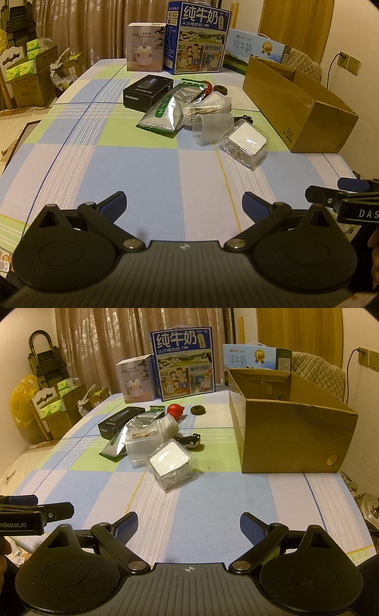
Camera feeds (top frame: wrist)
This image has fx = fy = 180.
- distance between the open cardboard box at 298,107 and the white square at 245,143: 15.2 centimetres
- the white square at 245,143 distance from lens: 28.9 centimetres
- the open cardboard box at 298,107 camera depth: 30.1 centimetres
- the frosted plastic cup at 212,127 - width: 7.6 centimetres
- line length the humidifier box at 144,47 to the black box at 147,91: 28.0 centimetres
